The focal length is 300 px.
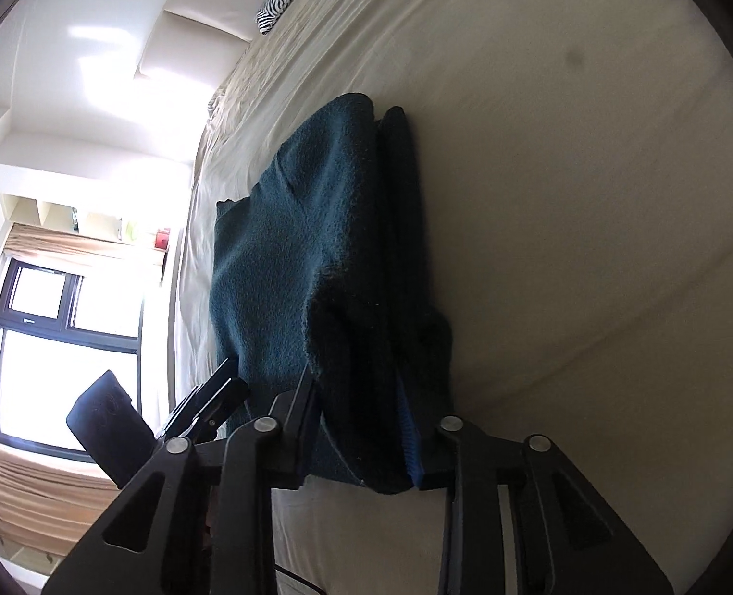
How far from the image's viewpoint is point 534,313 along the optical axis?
4.60 inches

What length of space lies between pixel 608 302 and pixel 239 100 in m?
1.119

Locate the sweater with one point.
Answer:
[317,251]

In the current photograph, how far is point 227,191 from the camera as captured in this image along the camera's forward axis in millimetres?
533

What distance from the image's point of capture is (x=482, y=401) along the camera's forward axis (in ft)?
0.421

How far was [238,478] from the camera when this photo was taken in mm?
54

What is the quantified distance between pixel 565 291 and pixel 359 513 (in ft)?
0.610

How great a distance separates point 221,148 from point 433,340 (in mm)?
879

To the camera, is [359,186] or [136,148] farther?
[136,148]

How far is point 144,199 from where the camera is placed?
165.8 centimetres

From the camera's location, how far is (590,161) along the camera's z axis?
0.320 feet

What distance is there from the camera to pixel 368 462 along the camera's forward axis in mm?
108

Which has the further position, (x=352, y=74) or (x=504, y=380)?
(x=352, y=74)

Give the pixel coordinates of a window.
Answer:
(53, 347)

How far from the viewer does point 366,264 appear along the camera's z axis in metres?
0.122

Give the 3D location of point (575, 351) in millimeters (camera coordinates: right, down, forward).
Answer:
(88, 23, 101)

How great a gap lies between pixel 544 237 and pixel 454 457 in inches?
4.02

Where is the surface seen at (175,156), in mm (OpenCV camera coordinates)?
(-1475, -1090, 1760)

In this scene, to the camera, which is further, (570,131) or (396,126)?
(396,126)
